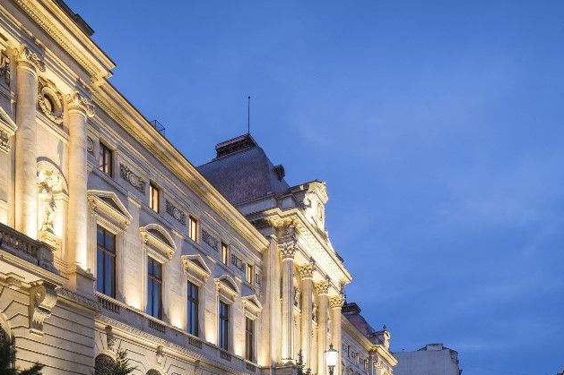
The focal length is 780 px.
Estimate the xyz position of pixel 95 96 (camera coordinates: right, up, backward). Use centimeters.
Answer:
(-695, 340, -2870)

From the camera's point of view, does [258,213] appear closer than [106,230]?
No

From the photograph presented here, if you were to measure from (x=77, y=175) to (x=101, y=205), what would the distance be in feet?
8.84

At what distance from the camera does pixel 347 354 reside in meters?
68.4

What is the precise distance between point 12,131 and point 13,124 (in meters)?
0.19

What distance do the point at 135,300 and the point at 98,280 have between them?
2.86 meters

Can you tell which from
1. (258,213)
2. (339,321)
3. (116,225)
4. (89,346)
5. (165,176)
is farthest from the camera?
(339,321)

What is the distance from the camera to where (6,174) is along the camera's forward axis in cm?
2280

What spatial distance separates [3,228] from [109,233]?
30.3ft

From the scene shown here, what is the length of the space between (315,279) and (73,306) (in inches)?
1216

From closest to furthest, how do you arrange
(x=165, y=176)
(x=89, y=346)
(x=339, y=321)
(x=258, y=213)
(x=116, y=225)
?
(x=89, y=346) < (x=116, y=225) < (x=165, y=176) < (x=258, y=213) < (x=339, y=321)

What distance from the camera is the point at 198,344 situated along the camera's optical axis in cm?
3674

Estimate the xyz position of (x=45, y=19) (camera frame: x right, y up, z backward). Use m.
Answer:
(-7.62, 5.43, -24.83)

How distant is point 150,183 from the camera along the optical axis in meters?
33.8

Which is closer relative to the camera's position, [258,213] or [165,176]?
[165,176]

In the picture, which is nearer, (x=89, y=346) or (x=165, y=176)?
(x=89, y=346)

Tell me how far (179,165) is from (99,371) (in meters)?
11.7

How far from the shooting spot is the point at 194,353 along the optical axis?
3553 centimetres

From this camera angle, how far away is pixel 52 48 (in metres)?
25.5

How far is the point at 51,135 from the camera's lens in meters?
25.4

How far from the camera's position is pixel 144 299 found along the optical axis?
31675mm

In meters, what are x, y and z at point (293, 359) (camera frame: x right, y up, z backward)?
(0.71, -10.60, -47.55)

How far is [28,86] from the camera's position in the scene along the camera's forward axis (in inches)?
937
